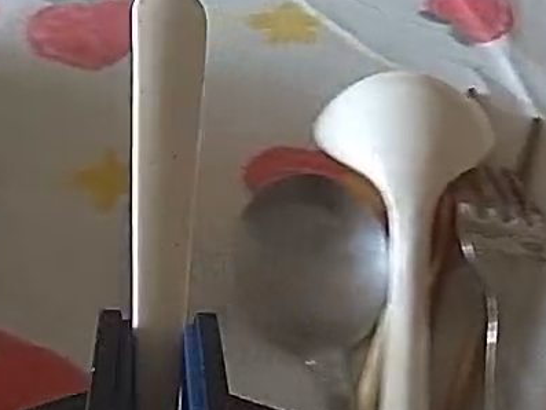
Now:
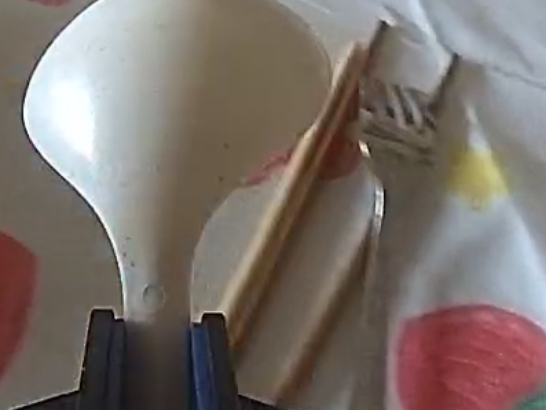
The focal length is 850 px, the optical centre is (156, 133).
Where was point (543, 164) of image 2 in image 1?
out of view
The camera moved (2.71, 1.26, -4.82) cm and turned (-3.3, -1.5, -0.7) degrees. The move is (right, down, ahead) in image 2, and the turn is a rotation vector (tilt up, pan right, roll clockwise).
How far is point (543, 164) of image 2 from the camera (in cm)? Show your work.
Same point in image 1: out of view, so can't triangulate
Estimated depth ≈ 26.3 cm
